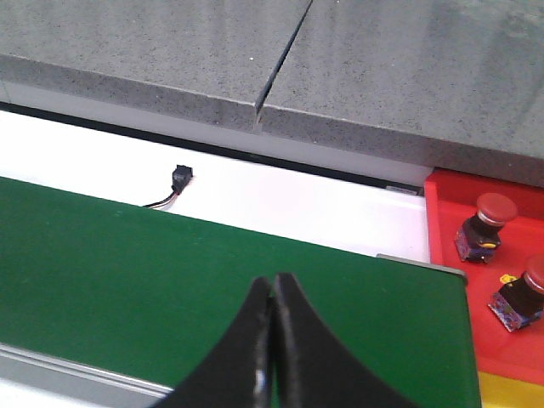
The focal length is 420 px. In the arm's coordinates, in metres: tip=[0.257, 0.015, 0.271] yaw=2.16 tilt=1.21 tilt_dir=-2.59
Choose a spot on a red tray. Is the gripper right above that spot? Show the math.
Red tray: at (507, 354)
Where the gripper would land: below the image
Error right in the image ≈ 0.230 m
Error up in the image ≈ 0.126 m
Image right, in the arm's axes = (cos(yaw), sin(yaw)) = (cos(2.16), sin(2.16)) = (-0.556, 0.831)
Image up, in the arm's axes = (-sin(yaw), cos(yaw)) = (-0.831, -0.556)
Move = error right × image right + error up × image up = 0.230 × (-0.556, 0.831) + 0.126 × (-0.831, -0.556) = (-0.233, 0.121) m
Goal = tip + move = (0.257, 0.015) + (-0.233, 0.121) = (0.024, 0.136) m
Distance to move = √((-0.233)² + 0.121²) = 0.263 m
Lined up (within 0.02 m)? 0.263 ≥ 0.02, so no
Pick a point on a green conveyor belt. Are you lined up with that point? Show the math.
Green conveyor belt: at (116, 286)
Where the gripper would land: below the image
Error right in the image ≈ -0.112 m
Error up in the image ≈ 0.134 m
Image right, in the arm's axes = (cos(yaw), sin(yaw)) = (cos(2.16), sin(2.16)) = (-0.556, 0.831)
Image up, in the arm's axes = (-sin(yaw), cos(yaw)) = (-0.831, -0.556)
Move = error right × image right + error up × image up = -0.112 × (-0.556, 0.831) + 0.134 × (-0.831, -0.556) = (-0.049, -0.168) m
Goal = tip + move = (0.257, 0.015) + (-0.049, -0.168) = (0.208, -0.153) m
Distance to move = √((-0.049)² + (-0.168)²) = 0.175 m
Lined up (within 0.02 m)? 0.175 ≥ 0.02, so no
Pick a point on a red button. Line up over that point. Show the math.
Red button: at (497, 207)
Where the gripper would land: below the image
Error right in the image ≈ 0.234 m
Error up in the image ≈ 0.238 m
Image right, in the arm's axes = (cos(yaw), sin(yaw)) = (cos(2.16), sin(2.16)) = (-0.556, 0.831)
Image up, in the arm's axes = (-sin(yaw), cos(yaw)) = (-0.831, -0.556)
Move = error right × image right + error up × image up = 0.234 × (-0.556, 0.831) + 0.238 × (-0.831, -0.556) = (-0.328, 0.062) m
Goal = tip + move = (0.257, 0.015) + (-0.328, 0.062) = (-0.071, 0.077) m
Distance to move = √((-0.328)² + 0.062²) = 0.334 m
Lined up already (within 0.02 m)? 0.334 ≥ 0.02, so no
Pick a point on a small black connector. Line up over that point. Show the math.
Small black connector: at (182, 174)
Where the gripper would land: below the image
Error right in the image ≈ -0.096 m
Error up in the image ≈ 0.340 m
Image right, in the arm's axes = (cos(yaw), sin(yaw)) = (cos(2.16), sin(2.16)) = (-0.556, 0.831)
Image up, in the arm's axes = (-sin(yaw), cos(yaw)) = (-0.831, -0.556)
Move = error right × image right + error up × image up = -0.096 × (-0.556, 0.831) + 0.340 × (-0.831, -0.556) = (-0.229, -0.269) m
Goal = tip + move = (0.257, 0.015) + (-0.229, -0.269) = (0.028, -0.254) m
Distance to move = √((-0.229)² + (-0.269)²) = 0.353 m
Lined up already (within 0.02 m)? 0.353 ≥ 0.02, so no
